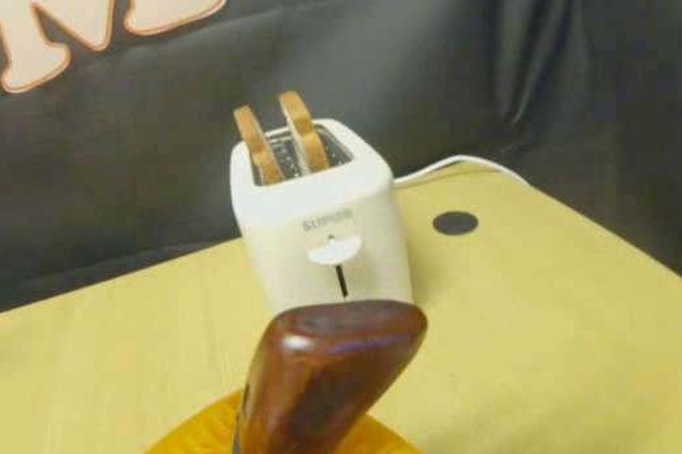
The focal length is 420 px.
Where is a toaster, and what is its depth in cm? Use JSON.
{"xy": [322, 216], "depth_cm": 29.1}
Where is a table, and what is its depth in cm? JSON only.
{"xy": [595, 372], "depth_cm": 24.6}
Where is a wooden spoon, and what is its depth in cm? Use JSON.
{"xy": [315, 372], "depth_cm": 7.0}
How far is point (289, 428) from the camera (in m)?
0.076
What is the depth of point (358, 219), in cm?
29.4
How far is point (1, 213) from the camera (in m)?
0.624
